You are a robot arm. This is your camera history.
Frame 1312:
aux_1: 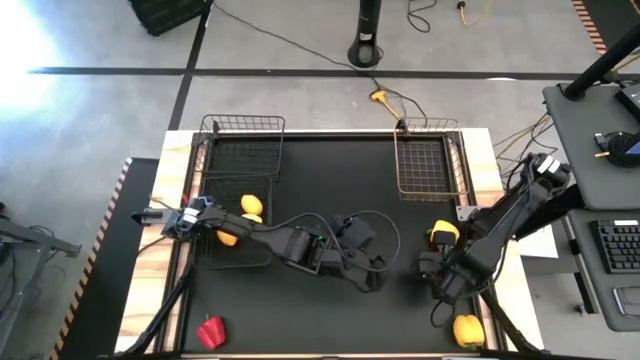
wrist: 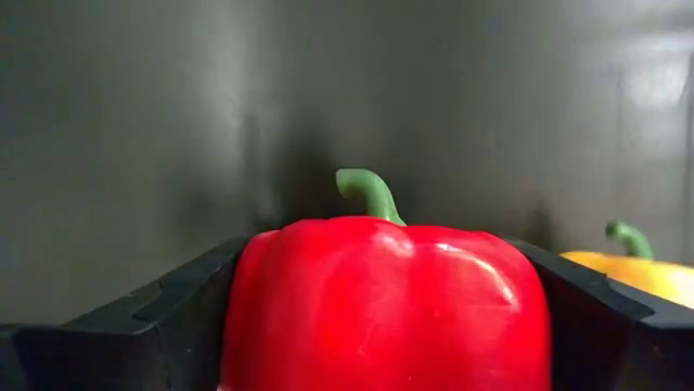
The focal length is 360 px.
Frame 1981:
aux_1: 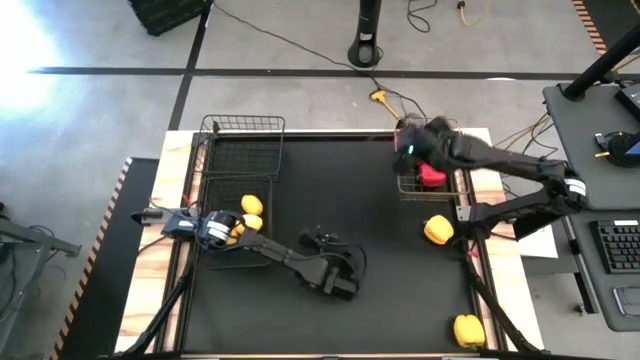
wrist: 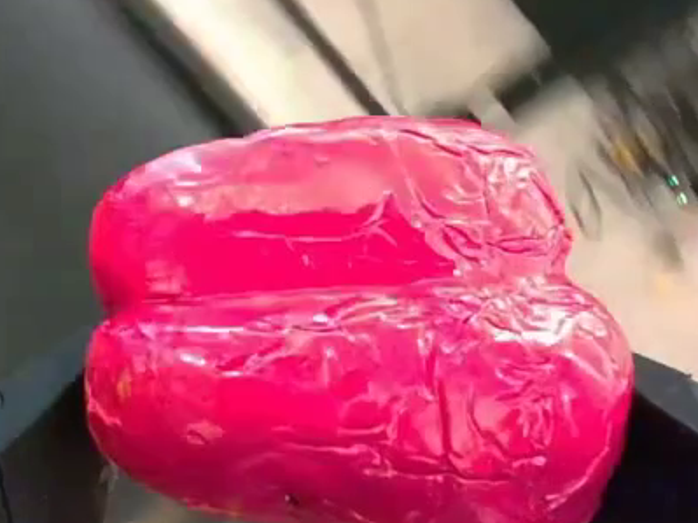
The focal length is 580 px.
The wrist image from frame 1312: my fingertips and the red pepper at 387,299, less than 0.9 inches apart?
no
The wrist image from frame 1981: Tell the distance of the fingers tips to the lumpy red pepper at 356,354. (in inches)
1.7
